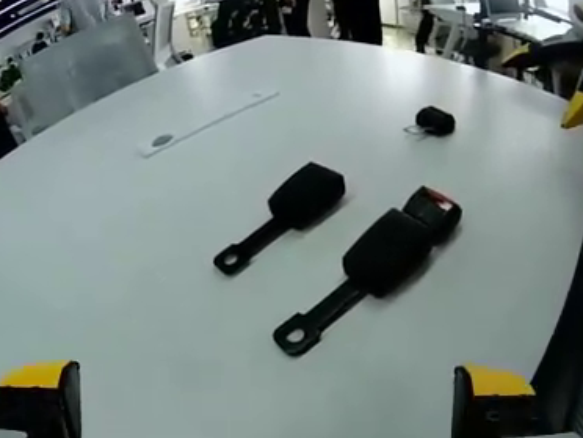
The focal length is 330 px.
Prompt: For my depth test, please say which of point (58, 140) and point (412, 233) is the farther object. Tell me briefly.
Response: Point (58, 140), by depth.

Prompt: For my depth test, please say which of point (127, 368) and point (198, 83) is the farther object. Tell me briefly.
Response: Point (198, 83), by depth.

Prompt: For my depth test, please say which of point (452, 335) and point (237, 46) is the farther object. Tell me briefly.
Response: Point (237, 46), by depth.

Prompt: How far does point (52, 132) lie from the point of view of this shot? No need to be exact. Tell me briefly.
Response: Its depth is about 75 cm.

